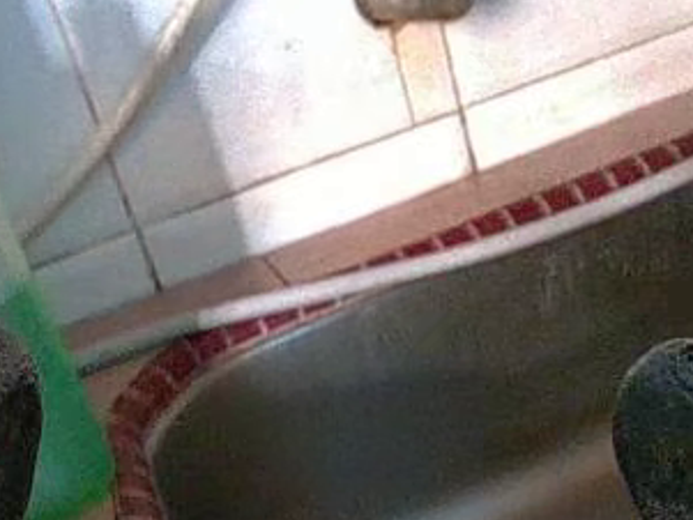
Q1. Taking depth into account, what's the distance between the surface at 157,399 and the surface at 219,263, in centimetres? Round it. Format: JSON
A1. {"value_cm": 12}

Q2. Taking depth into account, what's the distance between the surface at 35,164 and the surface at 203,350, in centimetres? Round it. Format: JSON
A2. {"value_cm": 13}

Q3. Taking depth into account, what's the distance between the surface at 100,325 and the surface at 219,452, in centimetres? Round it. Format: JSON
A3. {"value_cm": 11}

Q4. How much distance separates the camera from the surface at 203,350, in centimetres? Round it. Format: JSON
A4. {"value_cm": 42}

